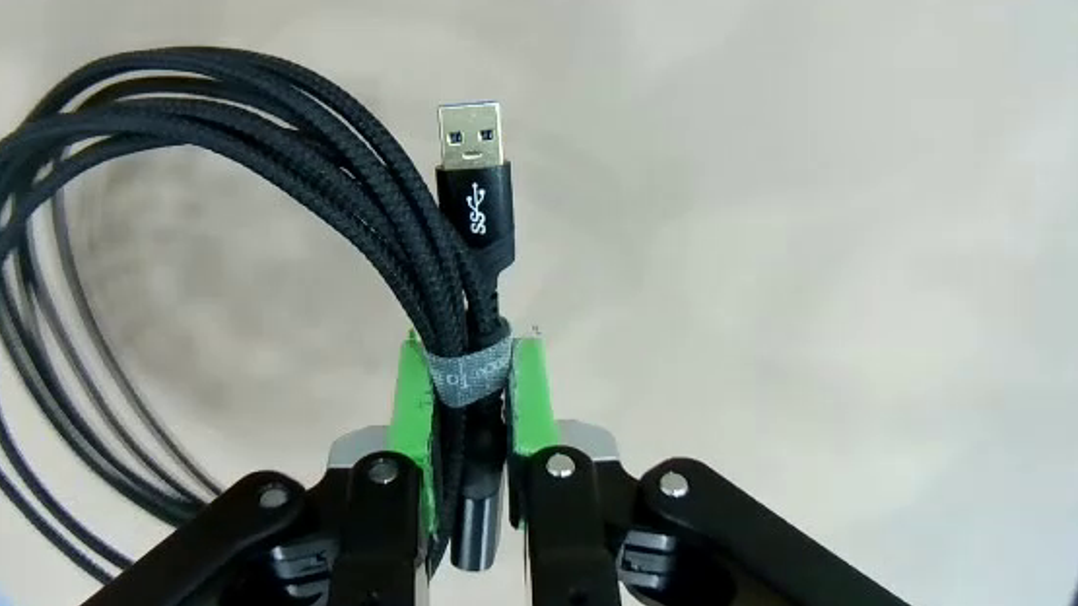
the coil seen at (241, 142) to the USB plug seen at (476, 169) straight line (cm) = 4
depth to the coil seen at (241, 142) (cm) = 12
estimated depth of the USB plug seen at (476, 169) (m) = 0.13
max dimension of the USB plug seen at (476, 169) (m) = 0.03
